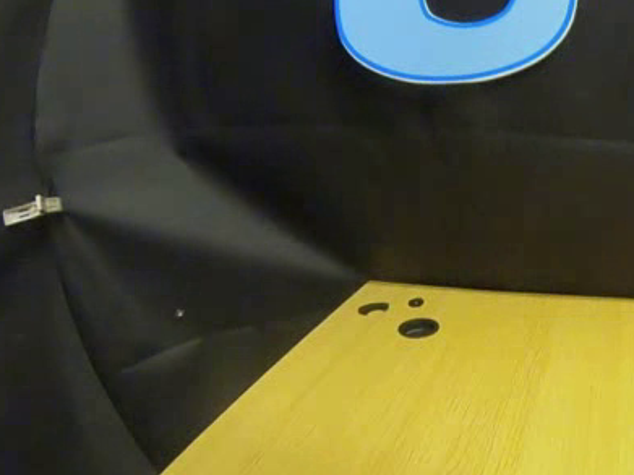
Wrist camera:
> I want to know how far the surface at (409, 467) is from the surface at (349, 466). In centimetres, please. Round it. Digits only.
6
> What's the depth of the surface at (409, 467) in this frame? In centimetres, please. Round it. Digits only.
41
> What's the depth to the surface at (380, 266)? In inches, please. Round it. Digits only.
29
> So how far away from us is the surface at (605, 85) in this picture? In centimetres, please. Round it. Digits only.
49
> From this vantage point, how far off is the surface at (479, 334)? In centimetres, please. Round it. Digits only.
60
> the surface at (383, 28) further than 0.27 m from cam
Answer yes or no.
yes
